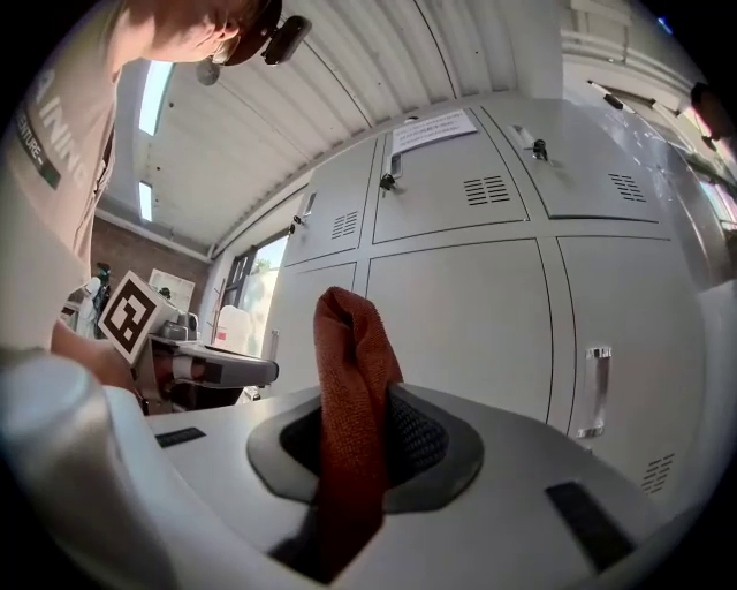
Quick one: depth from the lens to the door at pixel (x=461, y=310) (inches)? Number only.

8

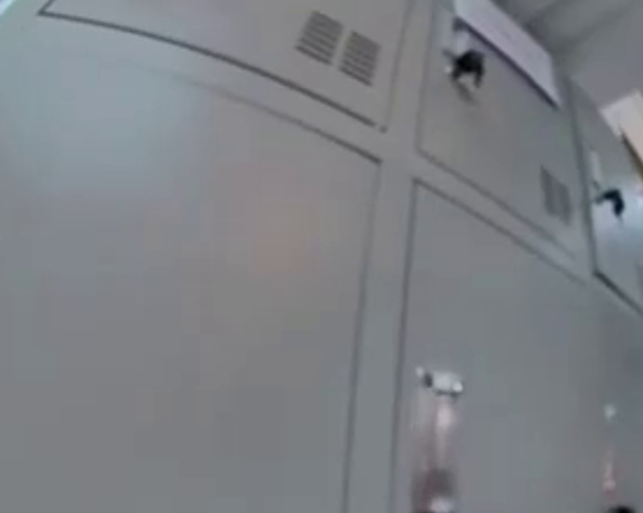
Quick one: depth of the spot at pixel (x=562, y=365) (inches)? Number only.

11

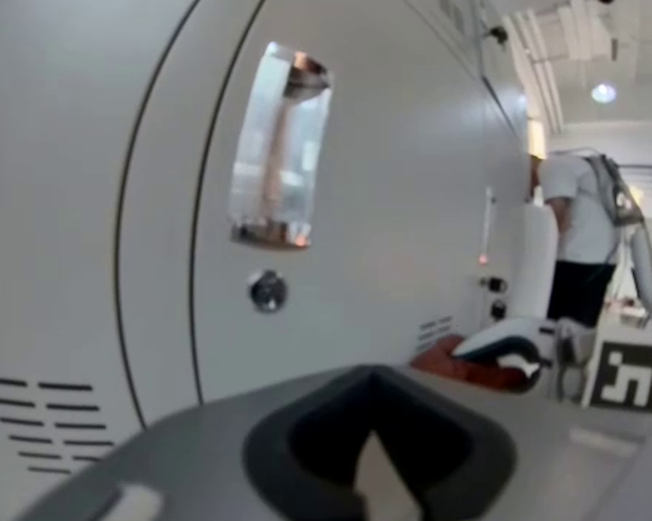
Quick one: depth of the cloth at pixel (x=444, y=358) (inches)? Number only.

7

